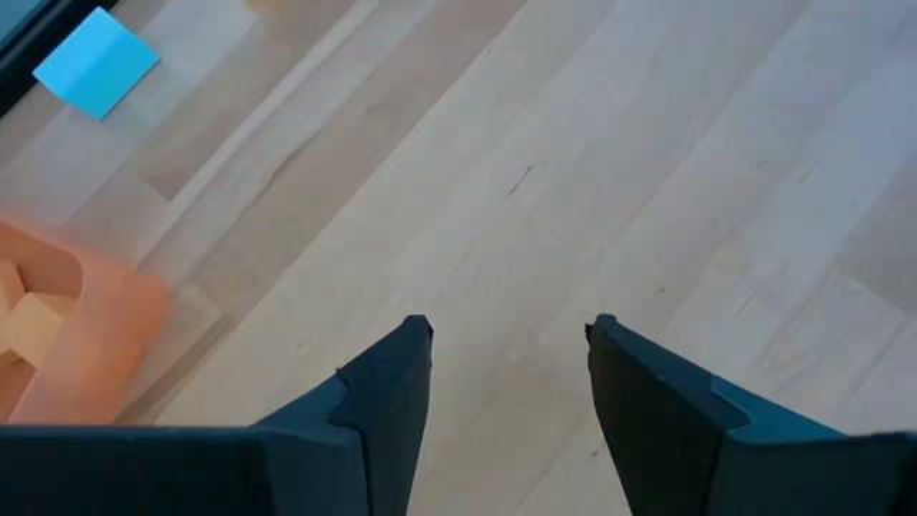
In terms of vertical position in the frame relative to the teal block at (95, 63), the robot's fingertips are further down.
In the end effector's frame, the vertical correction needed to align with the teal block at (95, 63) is 75 millimetres up.
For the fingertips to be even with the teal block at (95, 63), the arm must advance 220 millimetres.
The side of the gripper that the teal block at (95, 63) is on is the left.
